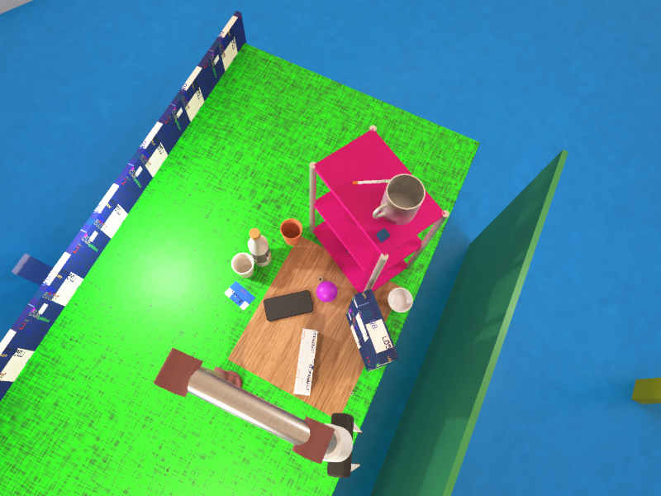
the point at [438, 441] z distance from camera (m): 1.46
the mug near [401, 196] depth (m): 1.12
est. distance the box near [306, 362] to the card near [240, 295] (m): 0.30
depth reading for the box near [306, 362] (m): 1.39
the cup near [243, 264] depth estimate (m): 1.51
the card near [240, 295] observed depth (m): 1.48
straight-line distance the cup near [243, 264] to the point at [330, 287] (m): 0.30
